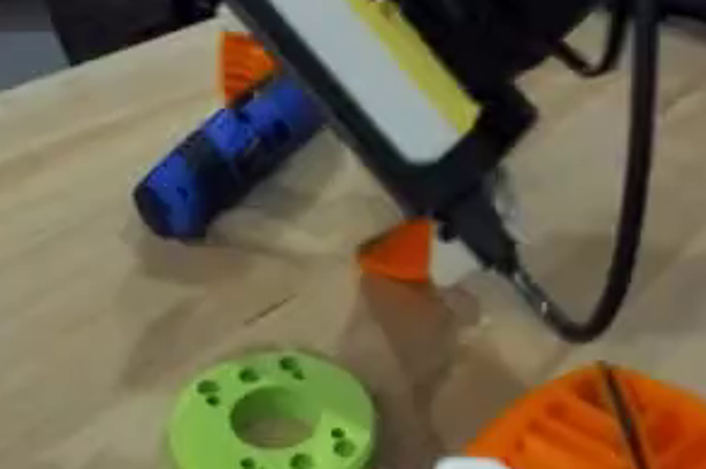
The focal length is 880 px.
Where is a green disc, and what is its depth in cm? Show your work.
Position in the image: (272, 426)
Opposite edges: (170, 439), (373, 439)
Apparent size = 373 − 170 = 203 px
Physical size ≈ 8.5 cm
Distance = focal length × physical size / apparent size = 880 × 8.5 / 203 = 36.8 cm
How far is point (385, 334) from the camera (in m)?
0.453
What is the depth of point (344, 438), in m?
0.374
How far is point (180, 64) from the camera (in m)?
0.682
